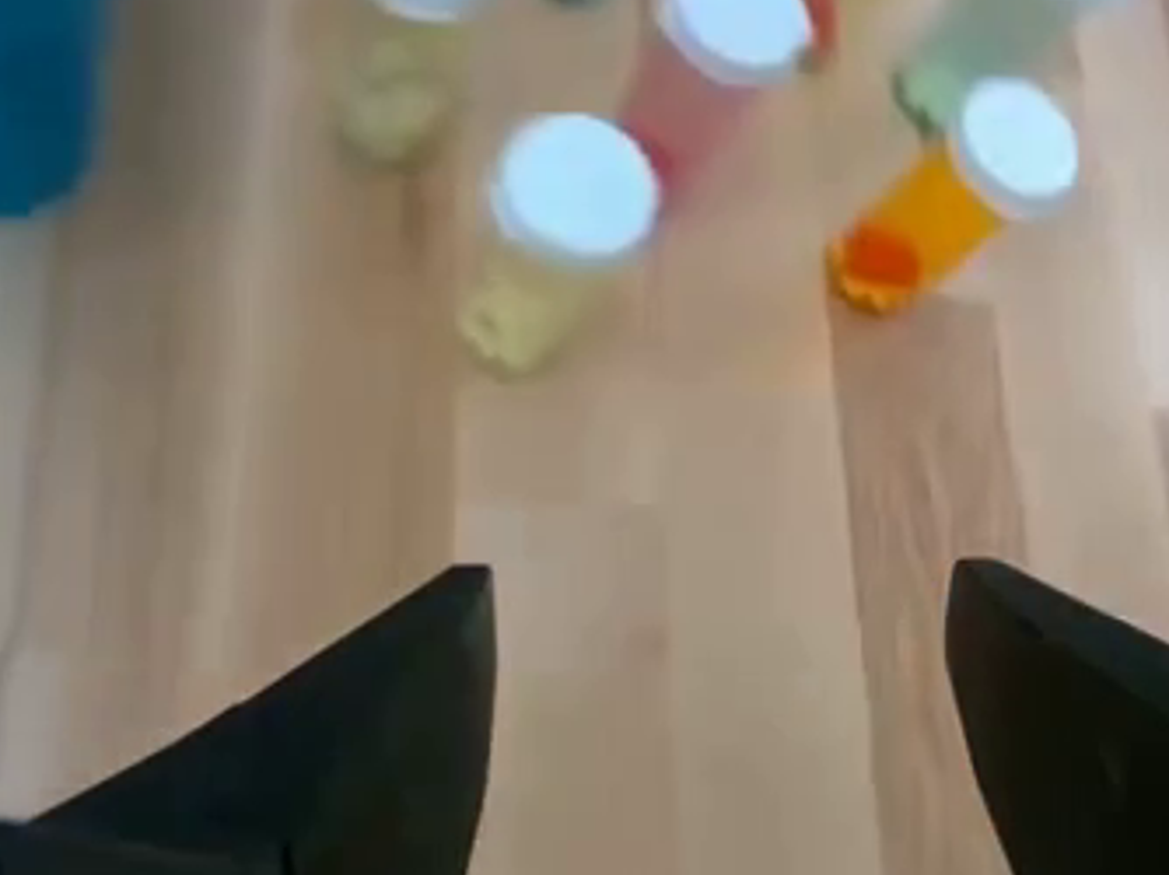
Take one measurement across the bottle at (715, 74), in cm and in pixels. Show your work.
True span ≈ 2.4 cm
Edge pixels: (658, 17), (747, 106)
Apparent span = sqrt((747 - 658)^2 + (106 - 17)^2) = 126 px
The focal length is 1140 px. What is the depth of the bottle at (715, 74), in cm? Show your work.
Distance from the camera = focal length * true span / apparent span = 1140 * 2.4 / 126 = 21.7 cm
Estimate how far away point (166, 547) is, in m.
0.210
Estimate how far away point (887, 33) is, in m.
0.306
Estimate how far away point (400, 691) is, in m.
0.078
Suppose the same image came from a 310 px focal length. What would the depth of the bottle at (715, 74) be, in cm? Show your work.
Distance from the camera = focal length * true span / apparent span = 310 * 2.4 / 126 = 5.9 cm
